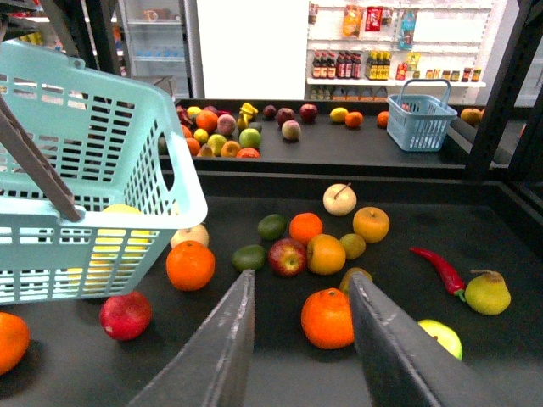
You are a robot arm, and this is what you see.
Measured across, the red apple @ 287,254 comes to 3.1 inches.
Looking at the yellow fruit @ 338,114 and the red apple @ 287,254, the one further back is the yellow fruit.
